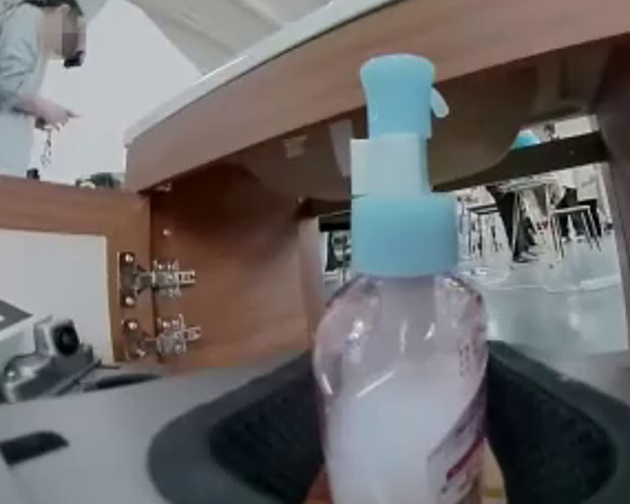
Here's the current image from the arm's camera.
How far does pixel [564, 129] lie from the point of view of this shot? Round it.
Pixel [564, 129] sits about 40 cm away.
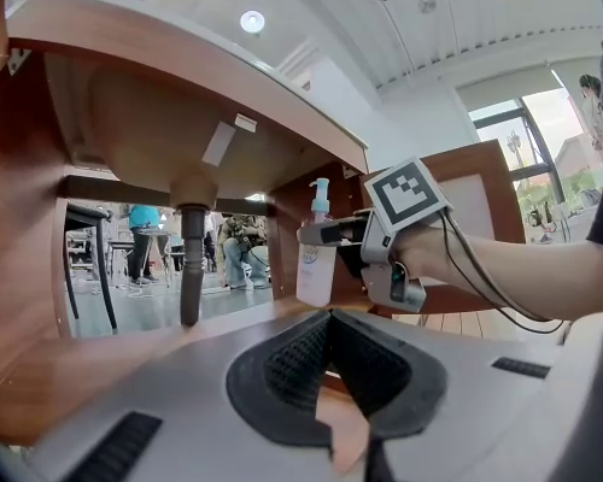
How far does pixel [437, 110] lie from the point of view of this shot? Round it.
Pixel [437, 110] sits about 160 cm away.
